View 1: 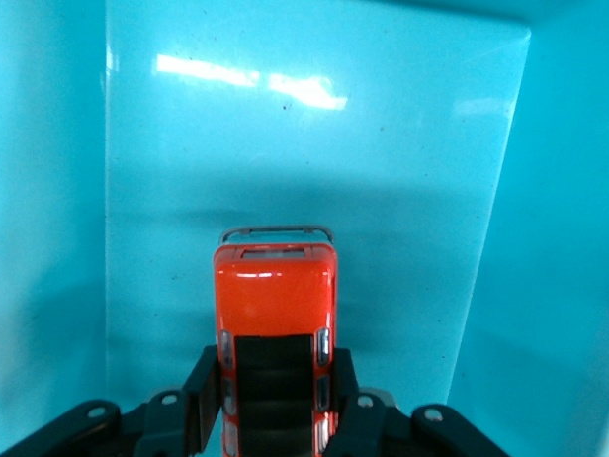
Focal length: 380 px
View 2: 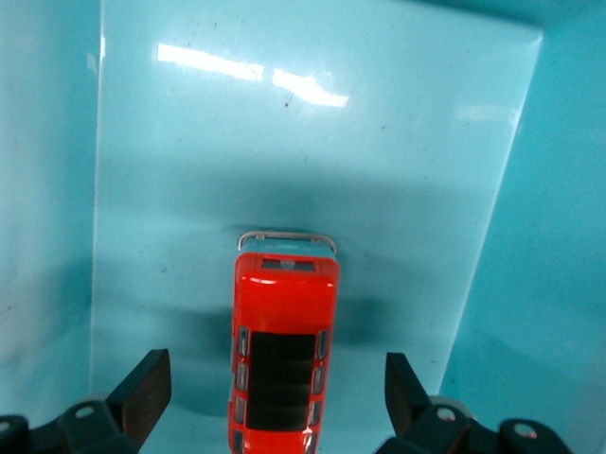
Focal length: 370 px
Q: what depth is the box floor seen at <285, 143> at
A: Approximately 19.2 cm.
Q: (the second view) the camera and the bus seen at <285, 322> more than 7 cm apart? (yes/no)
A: yes
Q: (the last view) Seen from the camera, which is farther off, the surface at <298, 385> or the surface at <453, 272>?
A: The more distant is the surface at <453, 272>.
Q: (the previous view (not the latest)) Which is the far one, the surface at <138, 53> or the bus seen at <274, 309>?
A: I'd go with the surface at <138, 53>.
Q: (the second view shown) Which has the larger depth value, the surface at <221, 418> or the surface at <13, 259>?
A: Looks like the surface at <221, 418>.
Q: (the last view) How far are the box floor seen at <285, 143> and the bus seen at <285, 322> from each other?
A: Best guess: 9.2 cm.
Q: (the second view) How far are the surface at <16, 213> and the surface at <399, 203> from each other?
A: About 17.7 cm.
